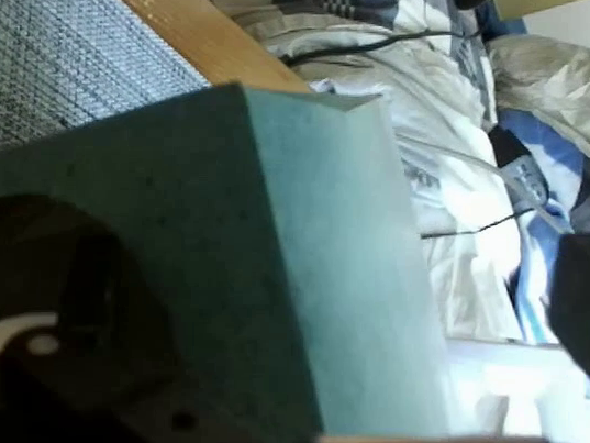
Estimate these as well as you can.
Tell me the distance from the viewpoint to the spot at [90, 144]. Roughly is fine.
0.15 metres

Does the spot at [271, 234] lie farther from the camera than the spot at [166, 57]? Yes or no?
no

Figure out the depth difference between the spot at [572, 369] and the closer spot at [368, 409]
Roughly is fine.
0.38 metres

